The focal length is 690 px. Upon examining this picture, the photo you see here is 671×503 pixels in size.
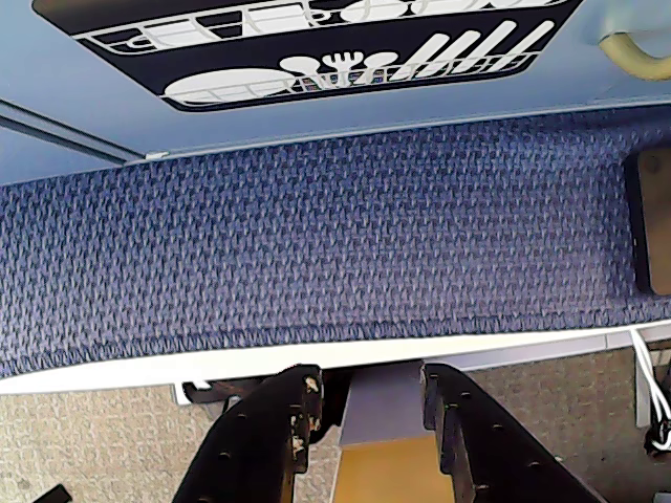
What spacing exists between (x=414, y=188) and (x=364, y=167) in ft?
0.07

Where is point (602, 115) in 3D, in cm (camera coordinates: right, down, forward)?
(9.3, -5.0, 25.7)

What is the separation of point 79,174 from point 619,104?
210mm

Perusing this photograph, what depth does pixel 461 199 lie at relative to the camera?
263 mm

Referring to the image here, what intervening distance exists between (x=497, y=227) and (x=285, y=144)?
87mm

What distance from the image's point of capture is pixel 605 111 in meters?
0.26

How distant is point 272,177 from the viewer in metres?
0.26

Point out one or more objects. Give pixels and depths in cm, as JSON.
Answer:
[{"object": "blue carpet", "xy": [336, 241], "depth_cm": 26.5}]

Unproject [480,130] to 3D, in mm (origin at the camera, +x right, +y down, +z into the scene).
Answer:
(46, -45, 262)

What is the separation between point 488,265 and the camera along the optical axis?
26.4cm

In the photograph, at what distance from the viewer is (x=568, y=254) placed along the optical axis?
263 mm

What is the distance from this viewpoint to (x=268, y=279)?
0.27 m

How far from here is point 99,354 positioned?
0.27 metres

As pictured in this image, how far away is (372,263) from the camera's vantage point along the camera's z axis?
0.870 ft
